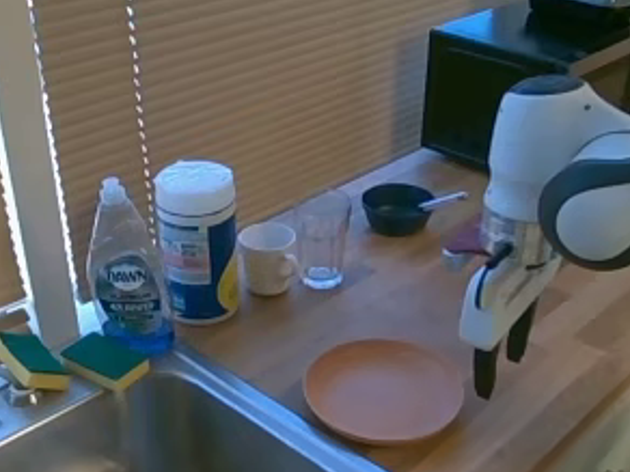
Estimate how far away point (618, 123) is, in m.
0.792
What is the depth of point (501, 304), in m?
0.860
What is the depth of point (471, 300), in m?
0.858
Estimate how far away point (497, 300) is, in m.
0.847
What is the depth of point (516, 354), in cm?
101.8
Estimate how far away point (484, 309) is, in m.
0.853
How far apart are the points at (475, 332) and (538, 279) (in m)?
0.126
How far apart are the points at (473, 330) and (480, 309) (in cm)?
2.6
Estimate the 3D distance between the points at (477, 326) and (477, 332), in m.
0.007
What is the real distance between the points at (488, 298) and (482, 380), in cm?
14.0
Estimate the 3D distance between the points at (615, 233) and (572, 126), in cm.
13.3
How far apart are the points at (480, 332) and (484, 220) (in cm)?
11.6
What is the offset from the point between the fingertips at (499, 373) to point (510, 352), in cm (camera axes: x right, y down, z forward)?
2.0, -2.2, 2.7
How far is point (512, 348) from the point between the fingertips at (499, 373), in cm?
4.1
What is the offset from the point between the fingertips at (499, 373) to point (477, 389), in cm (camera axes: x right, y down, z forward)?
-3.3, 1.3, -3.5
